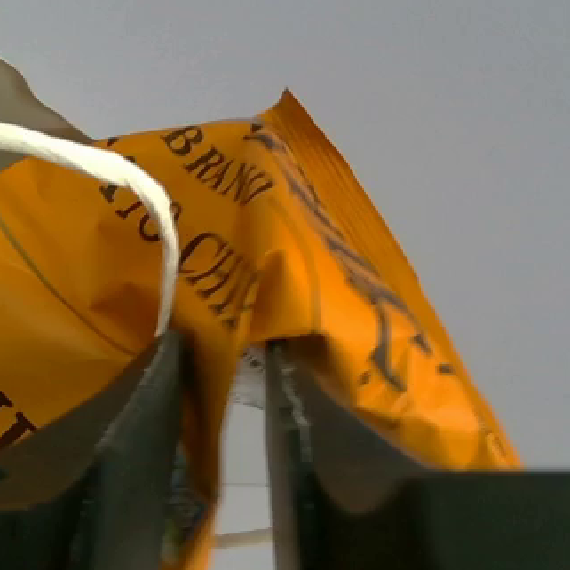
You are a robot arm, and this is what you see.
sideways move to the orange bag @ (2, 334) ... Left 0.048 meters
